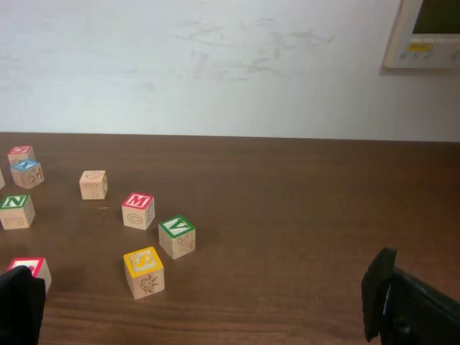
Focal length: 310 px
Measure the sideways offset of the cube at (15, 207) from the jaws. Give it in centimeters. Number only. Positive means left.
20.5
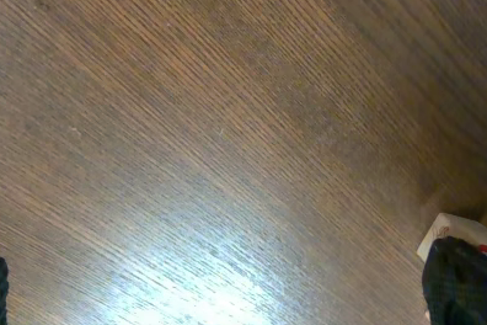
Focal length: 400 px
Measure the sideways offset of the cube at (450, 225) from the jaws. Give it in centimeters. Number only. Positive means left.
-14.4
